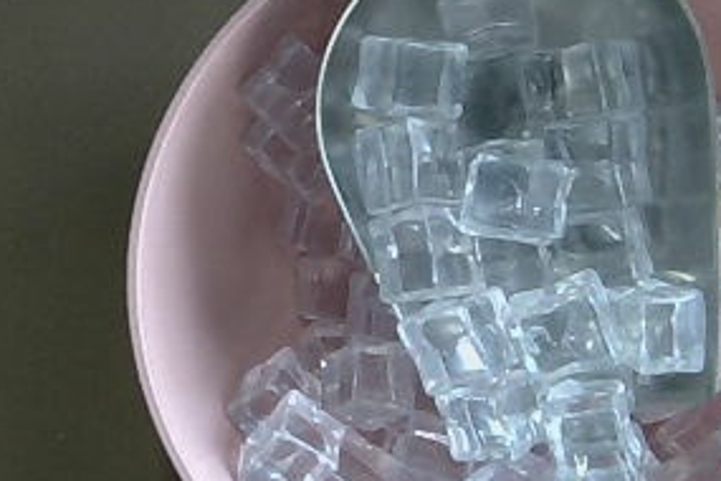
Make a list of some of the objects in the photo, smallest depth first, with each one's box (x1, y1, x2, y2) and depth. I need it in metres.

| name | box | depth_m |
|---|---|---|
| clear ice cube | [612, 278, 706, 375] | 0.301 |
| clear ice cube | [508, 271, 617, 382] | 0.304 |
| clear ice cube | [458, 139, 574, 246] | 0.307 |
| clear ice cube | [400, 289, 521, 395] | 0.309 |
| clear ice cube | [369, 205, 483, 304] | 0.310 |
| clear ice cube | [352, 35, 468, 119] | 0.310 |
| clear ice cube | [354, 116, 463, 215] | 0.311 |
| clear ice cube | [319, 339, 417, 430] | 0.335 |
| clear ice cube | [228, 347, 319, 433] | 0.343 |

